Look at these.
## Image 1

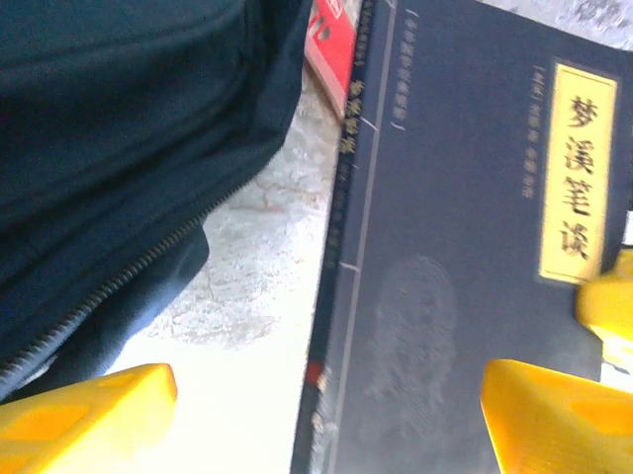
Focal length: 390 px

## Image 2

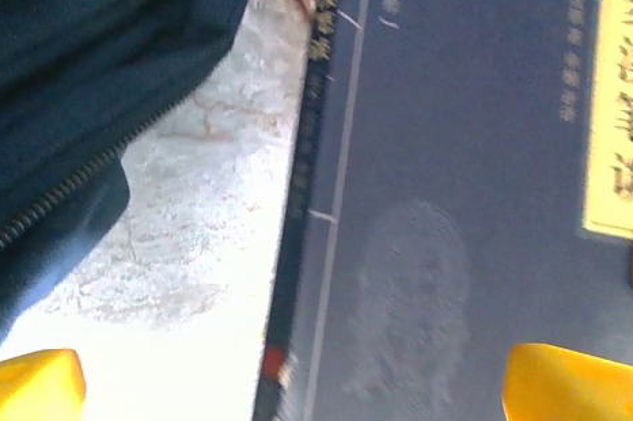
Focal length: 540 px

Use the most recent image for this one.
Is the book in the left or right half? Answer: Right.
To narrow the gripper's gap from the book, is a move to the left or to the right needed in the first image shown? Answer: Right.
